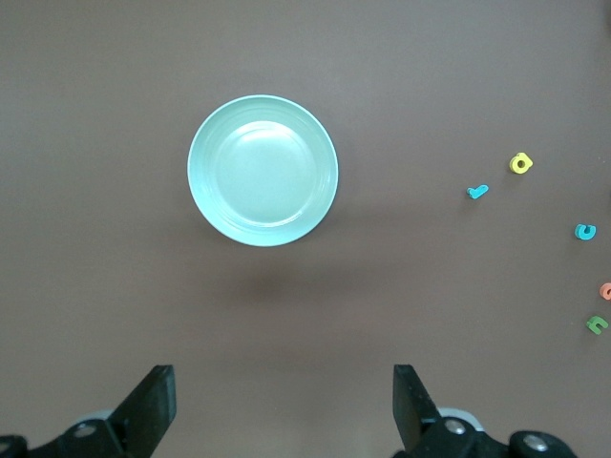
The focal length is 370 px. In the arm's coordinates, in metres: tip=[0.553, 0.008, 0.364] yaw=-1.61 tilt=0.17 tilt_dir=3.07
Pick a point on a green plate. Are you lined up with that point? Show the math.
Green plate: at (262, 166)
Spot straight below the gripper: (301, 210)
Error right in the picture ≈ -0.052 m
Error up in the picture ≈ 0.061 m
Picture right, in the arm's axes = (cos(yaw), sin(yaw)) = (cos(-1.61), sin(-1.61)) = (-0.039, -0.999)
Picture up, in the arm's axes = (-sin(yaw), cos(yaw)) = (0.999, -0.039)
Move = error right × picture right + error up × picture up = -0.052 × (-0.039, -0.999) + 0.061 × (0.999, -0.039) = (0.063, 0.050) m
New position = tip + move = (0.553, 0.008) + (0.063, 0.050) = (0.616, 0.058) m
Length of the move = √(0.063² + 0.050²) = 0.080 m
Lined up (within 0.02 m)? 0.080 ≥ 0.02, so no
